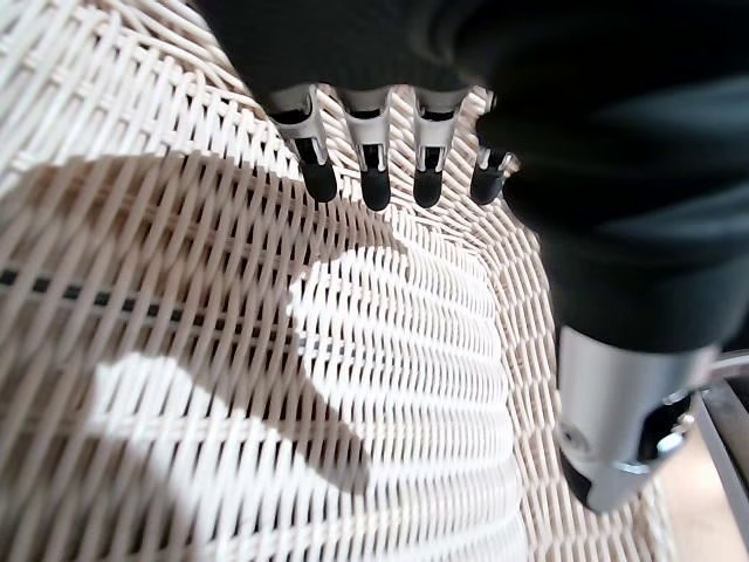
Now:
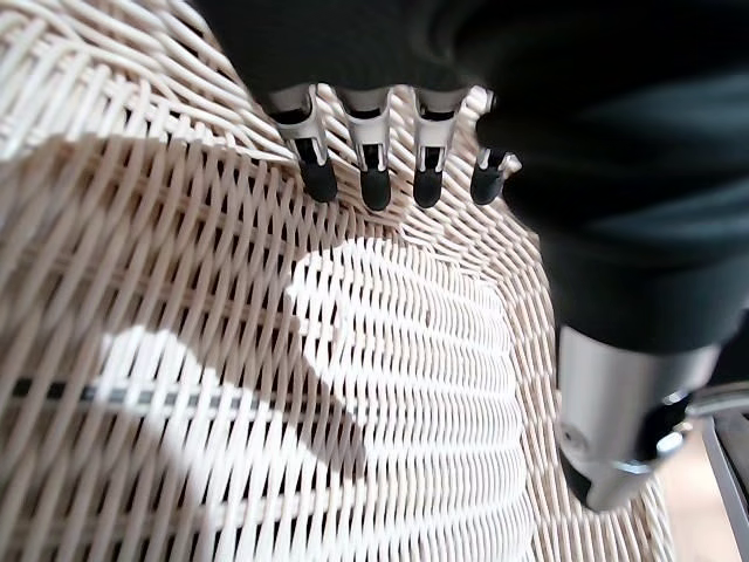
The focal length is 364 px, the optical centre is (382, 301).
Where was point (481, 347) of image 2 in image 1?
[477, 357]
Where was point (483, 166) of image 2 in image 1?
on the gripper
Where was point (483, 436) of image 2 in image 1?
[481, 449]
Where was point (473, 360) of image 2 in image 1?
[468, 369]
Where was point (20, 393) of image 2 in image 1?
moved
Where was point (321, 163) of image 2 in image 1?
on the gripper
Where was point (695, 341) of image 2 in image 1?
on the gripper
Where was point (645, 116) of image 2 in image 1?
on the gripper
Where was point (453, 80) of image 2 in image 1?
on the gripper
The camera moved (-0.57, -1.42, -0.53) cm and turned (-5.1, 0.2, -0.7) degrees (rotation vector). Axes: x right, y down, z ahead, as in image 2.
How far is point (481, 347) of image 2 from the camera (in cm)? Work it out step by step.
In image 1: (477, 357)
Lens distortion: small
With the camera's turn undone = (477, 357) rotated by (5.1, -0.2, 0.7) degrees = (474, 325)
Shift in y = 325 − 347 = -22 px
Pixels from centre = 325 − 301 = 24 px
Depth = (focal length × move down − pixels from centre × move ahead) / shift = (364 × (-1.42) − 24 × (-0.53)) / (-22) = (-516.88 − (-12.72)) / (-22) = -504.16 / (-22) = 22.9 cm
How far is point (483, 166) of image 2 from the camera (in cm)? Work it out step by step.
In image 1: it moves with the camera, so can't triangulate
Depth ≈ 14.2 cm
